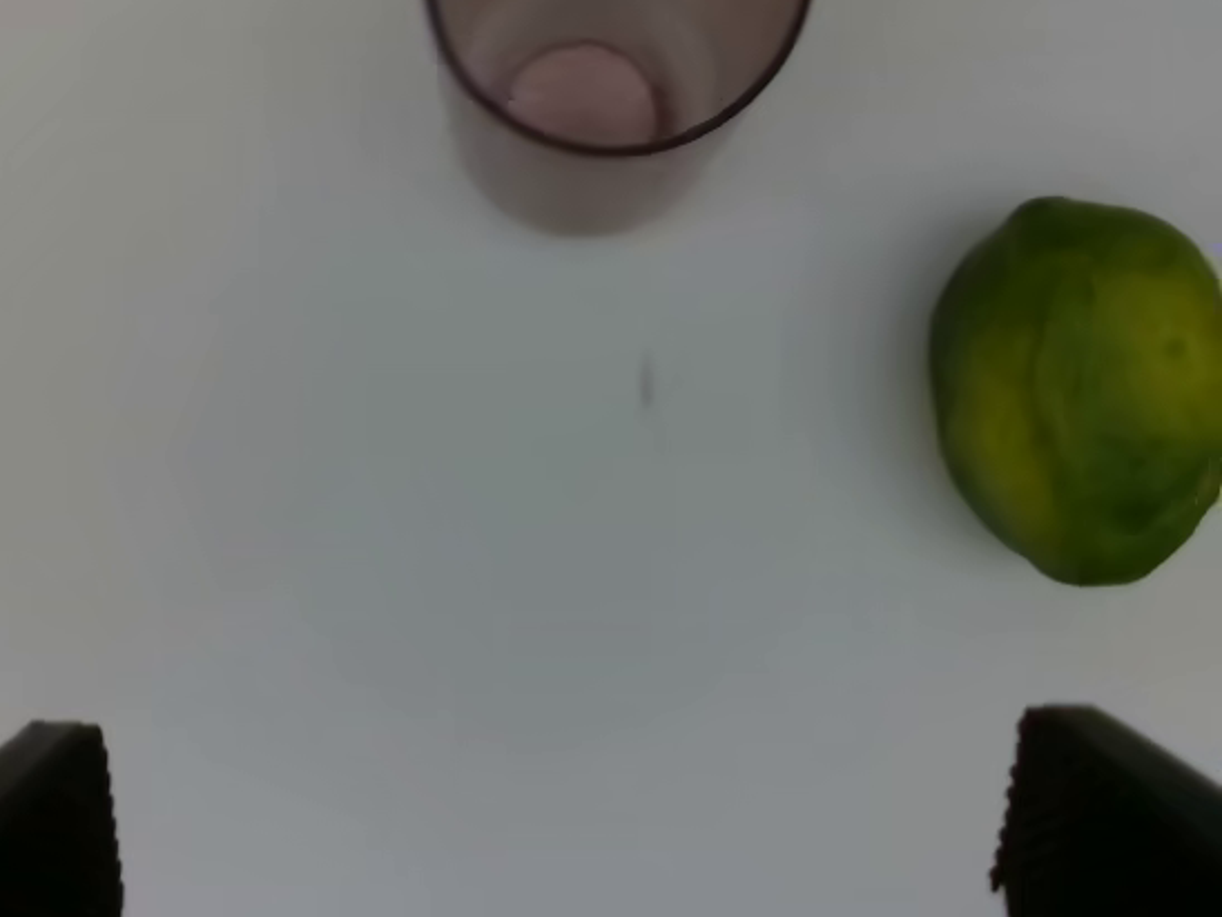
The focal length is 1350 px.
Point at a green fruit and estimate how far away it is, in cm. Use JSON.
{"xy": [1078, 389], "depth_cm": 27.6}
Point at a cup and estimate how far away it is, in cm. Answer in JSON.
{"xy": [618, 54], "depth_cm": 33.6}
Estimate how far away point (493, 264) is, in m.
0.332
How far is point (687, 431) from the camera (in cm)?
32.9
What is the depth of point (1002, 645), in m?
0.325
